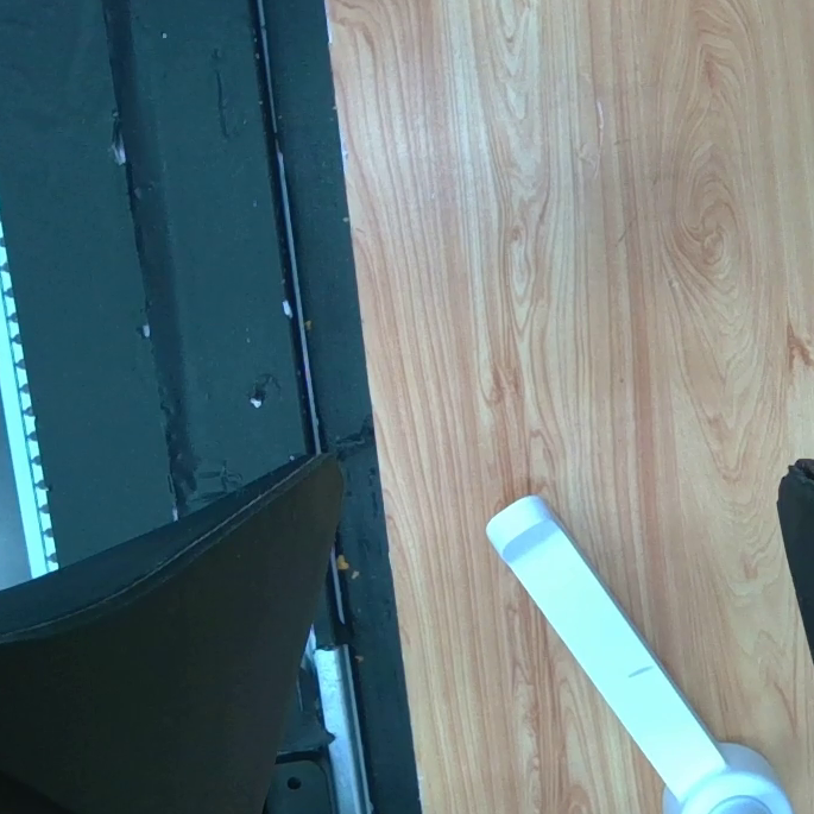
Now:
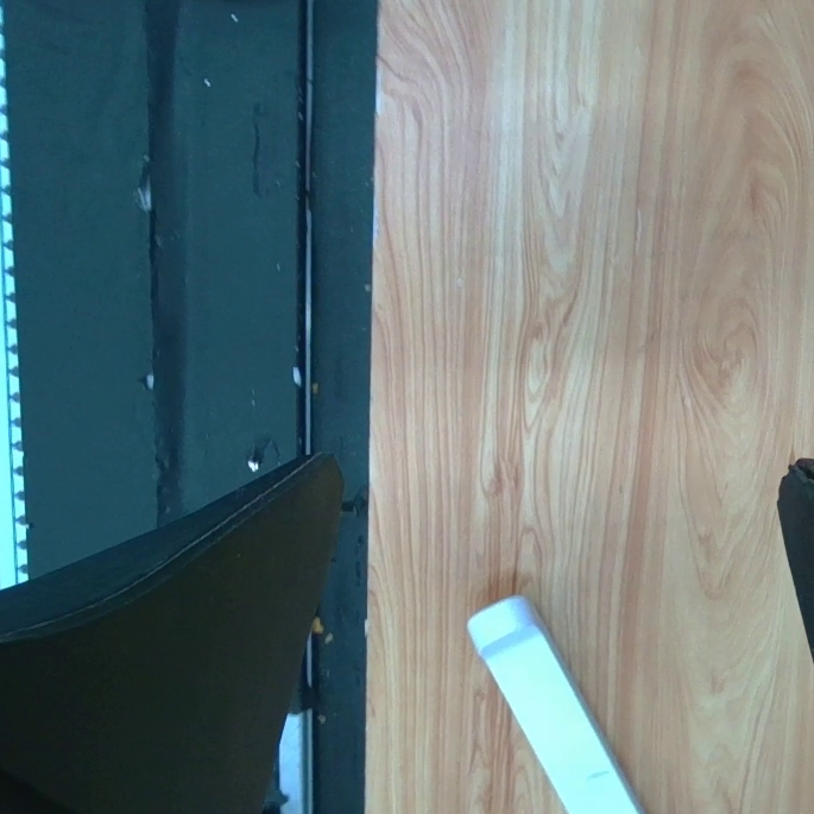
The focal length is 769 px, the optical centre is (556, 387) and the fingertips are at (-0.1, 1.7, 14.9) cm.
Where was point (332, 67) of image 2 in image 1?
[282, 8]
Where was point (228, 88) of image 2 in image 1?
[185, 38]
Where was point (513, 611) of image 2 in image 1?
[530, 509]
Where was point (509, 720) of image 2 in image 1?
[544, 631]
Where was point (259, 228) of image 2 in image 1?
[232, 170]
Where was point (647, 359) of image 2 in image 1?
[628, 247]
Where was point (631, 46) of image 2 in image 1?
out of view
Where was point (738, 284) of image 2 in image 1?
[707, 160]
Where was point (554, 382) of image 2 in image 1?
[539, 282]
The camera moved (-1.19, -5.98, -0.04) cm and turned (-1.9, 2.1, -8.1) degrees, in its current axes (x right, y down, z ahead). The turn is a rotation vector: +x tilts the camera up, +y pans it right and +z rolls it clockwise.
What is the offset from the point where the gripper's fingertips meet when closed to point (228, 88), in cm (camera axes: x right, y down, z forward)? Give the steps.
Same point in image 1: (185, 38)
Lens distortion: small
Corrected for the turn = (185, 38) rotated by (1.9, -2.1, 8.1) degrees = (200, -53)
Parallax in y = -53 − 88 = -141 px
Pixels from centre = -53 − 387 = -440 px
Depth = (focal length × move down − pixels from centre × move ahead) / parallax = (769 × (-5.98) − (-440) × (-0.04)) / (-141) = (-4598.62 − 17.6) / (-141) = -4616.22 / (-141) = 32.7 cm
Right of the camera ≈ -14.1 cm
Down from the camera ≈ -12.9 cm
From the fingertips = (right, down, depth) − fingertips = (-14.1, -12.9, 32.7) − (-0.1, 1.7, 14.9) = (-14.0, -14.6, 17.8) cm
Between the fingers? no
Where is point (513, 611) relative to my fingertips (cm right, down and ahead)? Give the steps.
Same point in image 1: (530, 509)
Lens distortion: small
Corrected for the turn = (530, 509) rotated by (1.9, -2.1, 8.1) degrees = (487, 476)
Parallax in y = 476 − 611 = -135 px
Pixels from centre = 476 − 387 = 89 px
Depth = (focal length × move down − pixels from centre × move ahead) / parallax = (769 × (-5.98) − 89 × (-0.04)) / (-135) = (-4598.62 − (-3.56)) / (-135) = -4595.06 / (-135) = 34.0 cm
Right of the camera = (x − centre x) × depth / focal length = (513 − 556) × 34.0 / 769 = -1.9 cm
Down from the camera = (y − centre y) × depth / focal length = (611 − 387) × 34.0 / 769 = 9.9 cm
From the fingertips = (right, down, depth) − fingertips = (-1.9, 9.9, 34.0) − (-0.1, 1.7, 14.9) = (-1.8, 8.2, 19.1) cm
Between the fingers? no
